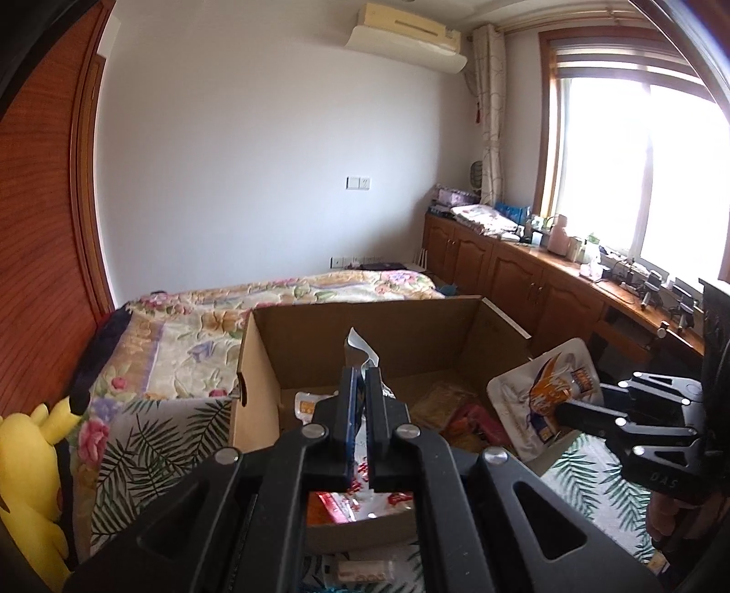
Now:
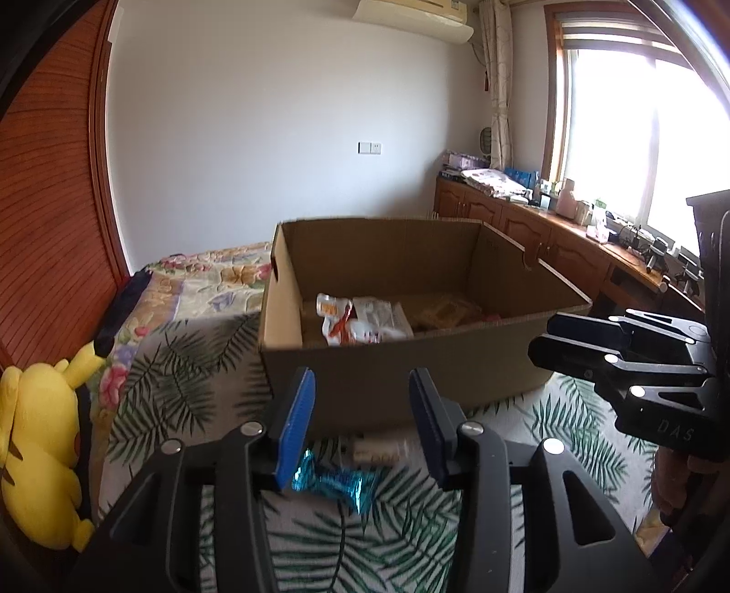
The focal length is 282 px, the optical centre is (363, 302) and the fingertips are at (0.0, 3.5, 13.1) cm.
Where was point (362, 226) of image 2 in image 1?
[343, 312]
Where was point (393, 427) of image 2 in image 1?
[379, 545]
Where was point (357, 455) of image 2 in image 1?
[342, 576]
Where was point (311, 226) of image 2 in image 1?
[287, 311]
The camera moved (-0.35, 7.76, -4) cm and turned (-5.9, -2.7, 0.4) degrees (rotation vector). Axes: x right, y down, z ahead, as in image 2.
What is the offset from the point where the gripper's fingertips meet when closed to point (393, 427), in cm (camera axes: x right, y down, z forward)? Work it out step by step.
In image 1: (379, 545)
Lens distortion: too large to triangulate
Depth by eye ≈ 23.5 cm
Right of the camera ≈ 2.7 cm
Down from the camera ≈ 11.2 cm
From the fingertips = (right, down, depth) − fingertips = (2.7, 11.2, 23.5) − (0.0, 3.5, 13.1) = (2.7, 7.7, 10.4) cm
Between the fingers? no
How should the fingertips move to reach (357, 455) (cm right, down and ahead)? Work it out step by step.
In image 1: (342, 576)
Lens distortion: too large to triangulate
Depth by eye ≈ 20.3 cm
Right of the camera ≈ -0.4 cm
Down from the camera ≈ 12.3 cm
From the fingertips = (right, down, depth) − fingertips = (-0.4, 12.3, 20.3) − (0.0, 3.5, 13.1) = (-0.4, 8.8, 7.2) cm
Between the fingers? no
